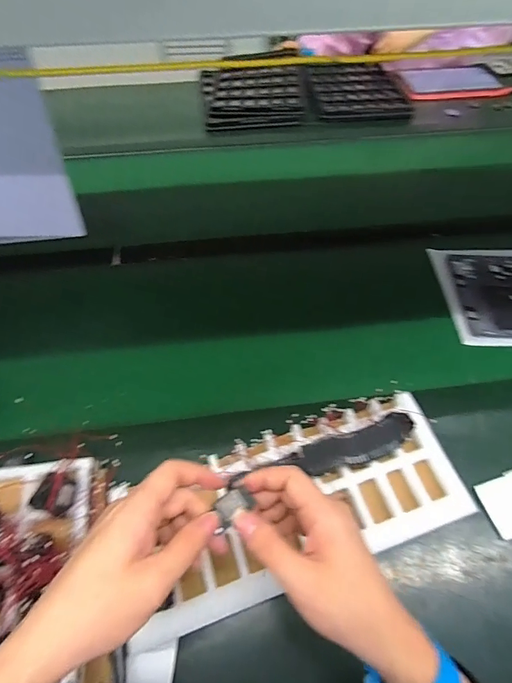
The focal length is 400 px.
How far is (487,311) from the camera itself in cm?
61.6

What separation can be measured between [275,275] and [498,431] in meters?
0.461

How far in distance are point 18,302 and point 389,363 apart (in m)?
0.573

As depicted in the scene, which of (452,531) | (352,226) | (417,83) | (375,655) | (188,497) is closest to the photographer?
(375,655)

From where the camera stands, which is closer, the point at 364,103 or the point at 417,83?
the point at 364,103

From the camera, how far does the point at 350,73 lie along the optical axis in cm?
106.8

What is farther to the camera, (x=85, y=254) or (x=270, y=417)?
(x=85, y=254)

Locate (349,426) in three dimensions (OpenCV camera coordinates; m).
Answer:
(0.111, 0.101, 0.474)

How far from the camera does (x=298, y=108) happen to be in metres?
0.926

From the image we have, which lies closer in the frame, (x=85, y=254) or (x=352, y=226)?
(x=85, y=254)

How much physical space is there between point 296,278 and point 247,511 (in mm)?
565

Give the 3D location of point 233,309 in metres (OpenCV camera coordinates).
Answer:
(-0.044, -0.064, 0.791)

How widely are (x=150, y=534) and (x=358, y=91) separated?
1.113m

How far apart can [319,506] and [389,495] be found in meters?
0.201

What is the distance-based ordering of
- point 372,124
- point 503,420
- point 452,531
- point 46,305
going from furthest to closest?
point 372,124 → point 46,305 → point 503,420 → point 452,531

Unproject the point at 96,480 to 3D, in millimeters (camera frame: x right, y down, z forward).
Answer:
(-177, 154, 441)

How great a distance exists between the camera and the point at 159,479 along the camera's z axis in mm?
273

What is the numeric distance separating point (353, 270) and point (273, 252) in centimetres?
16.1

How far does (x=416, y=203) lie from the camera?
0.729m

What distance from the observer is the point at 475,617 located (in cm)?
40.3

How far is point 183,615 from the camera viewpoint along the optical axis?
0.375m

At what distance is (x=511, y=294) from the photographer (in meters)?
0.637

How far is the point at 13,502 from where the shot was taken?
42.2 centimetres
